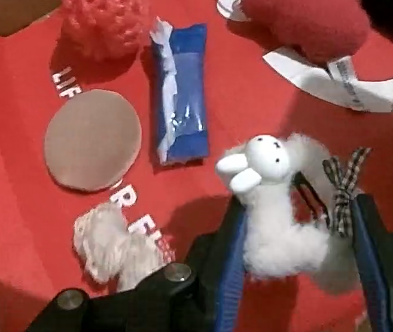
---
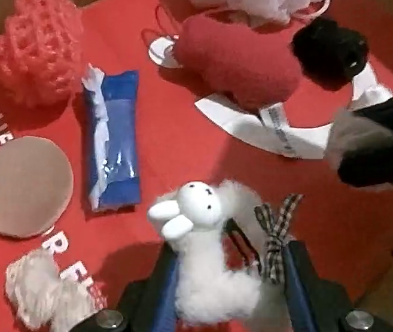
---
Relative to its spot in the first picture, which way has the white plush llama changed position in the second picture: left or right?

left

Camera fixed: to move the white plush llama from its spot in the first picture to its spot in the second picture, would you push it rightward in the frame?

no

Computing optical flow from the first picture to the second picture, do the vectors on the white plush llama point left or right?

left

